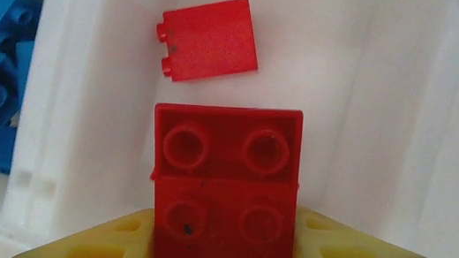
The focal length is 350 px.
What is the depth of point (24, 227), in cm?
11.8
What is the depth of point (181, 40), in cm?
15.5
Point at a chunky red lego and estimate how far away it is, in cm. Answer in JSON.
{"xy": [210, 38], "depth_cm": 15.3}
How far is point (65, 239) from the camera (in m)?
0.07
